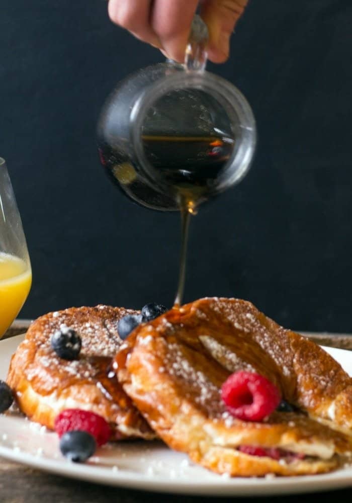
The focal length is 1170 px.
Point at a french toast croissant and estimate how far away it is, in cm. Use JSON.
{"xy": [75, 376], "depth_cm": 48.9}
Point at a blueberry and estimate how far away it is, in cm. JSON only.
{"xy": [77, 445], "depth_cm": 43.9}
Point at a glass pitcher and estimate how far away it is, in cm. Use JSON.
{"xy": [176, 132], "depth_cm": 54.5}
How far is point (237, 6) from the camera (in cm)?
55.8
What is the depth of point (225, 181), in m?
0.542
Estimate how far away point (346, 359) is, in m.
0.593
